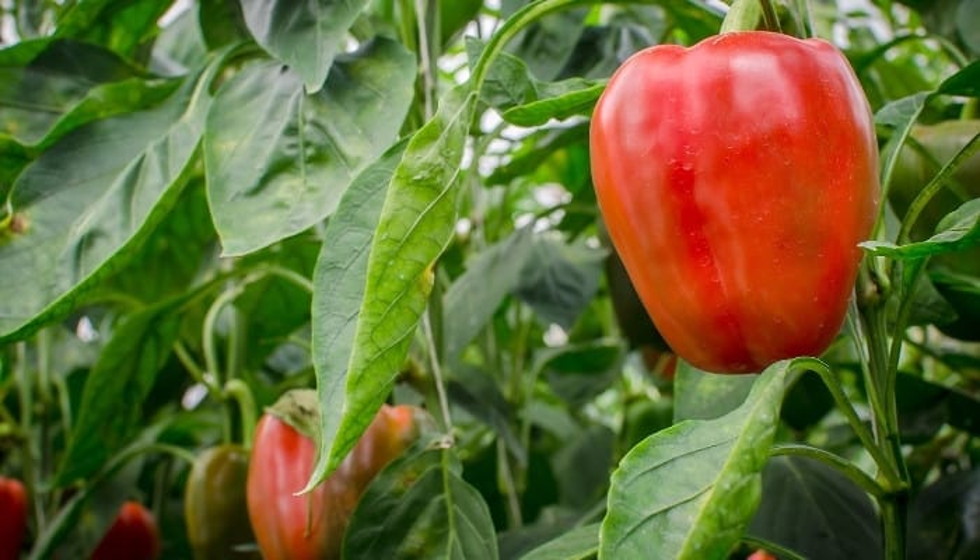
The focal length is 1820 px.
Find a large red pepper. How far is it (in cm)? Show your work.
Location: (739, 192)
Edge pixels: (720, 35), (759, 368)
Apparent size = √((759 − 720)² + (368 − 35)²) = 335 px
Actual size ≈ 9.5 cm
Depth = focal length × actual size ÷ apparent size = 1820 × 9.5 ÷ 335 = 51.6 cm
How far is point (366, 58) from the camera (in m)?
0.673
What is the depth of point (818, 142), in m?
0.510
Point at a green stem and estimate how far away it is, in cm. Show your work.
Location: (853, 420)
Edge pixels: (811, 359), (899, 486)
Apparent size = √((899 − 811)² + (486 − 359)²) = 155 px
Actual size ≈ 4.7 cm
Depth = focal length × actual size ÷ apparent size = 1820 × 4.7 ÷ 155 = 55.2 cm
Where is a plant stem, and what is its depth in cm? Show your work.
Location: (833, 464)
Edge pixels: (773, 445), (885, 492)
Apparent size = √((885 − 773)² + (492 − 445)²) = 121 px
Actual size ≈ 3.7 cm
Depth = focal length × actual size ÷ apparent size = 1820 × 3.7 ÷ 121 = 55.7 cm
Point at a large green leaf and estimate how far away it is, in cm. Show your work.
Location: (395, 277)
Edge pixels: (311, 485), (465, 84)
Apparent size = √((465 − 311)² + (485 − 84)²) = 430 px
Actual size ≈ 12.3 cm
Depth = focal length × actual size ÷ apparent size = 1820 × 12.3 ÷ 430 = 52.1 cm
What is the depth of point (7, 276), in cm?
64.0
